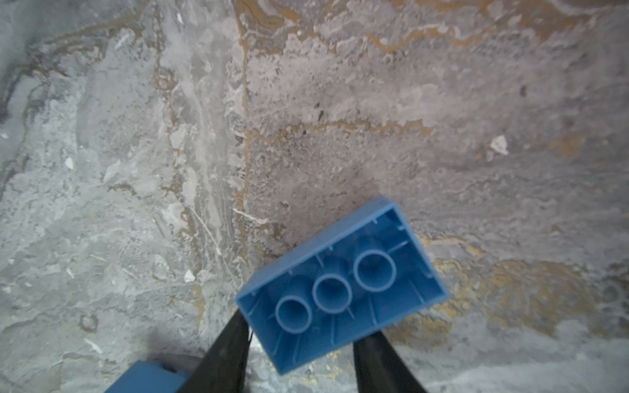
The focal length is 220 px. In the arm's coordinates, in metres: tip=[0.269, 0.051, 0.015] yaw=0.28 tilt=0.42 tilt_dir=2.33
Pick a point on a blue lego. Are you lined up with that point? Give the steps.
Blue lego: pixel (145, 378)
Spot straight below the gripper: (303, 319)
Offset right in the image: about -0.077 m
Offset up in the image: about -0.035 m
Image right, in the arm's axes = (cos(yaw), sin(yaw)) = (cos(0.28), sin(0.28)) = (0.961, 0.276)
Image up, in the arm's axes = (-sin(yaw), cos(yaw)) = (-0.276, 0.961)
Move = offset right * image right + offset up * image up = -0.077 * (0.961, 0.276) + (-0.035) * (-0.276, 0.961) = (-0.064, -0.055) m
Goal = tip + move = (0.269, 0.051) + (-0.064, -0.055) = (0.205, -0.004) m
Distance to move = sqrt((-0.064)^2 + (-0.055)^2) = 0.084 m
Lined up (within 0.02 m)? 0.084 >= 0.02, so no
